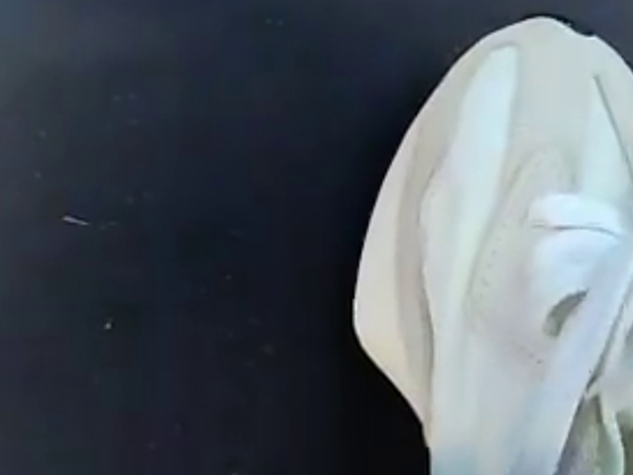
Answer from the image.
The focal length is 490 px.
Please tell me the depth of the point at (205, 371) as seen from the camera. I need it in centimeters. 15.1 centimeters.
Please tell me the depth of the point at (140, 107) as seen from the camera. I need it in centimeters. 17.7 centimeters.
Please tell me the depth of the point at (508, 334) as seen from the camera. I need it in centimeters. 8.1 centimeters.
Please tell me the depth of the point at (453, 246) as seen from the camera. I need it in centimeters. 10.2 centimeters.
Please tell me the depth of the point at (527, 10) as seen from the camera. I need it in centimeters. 20.1 centimeters.
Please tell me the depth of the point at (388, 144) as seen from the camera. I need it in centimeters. 17.5 centimeters.
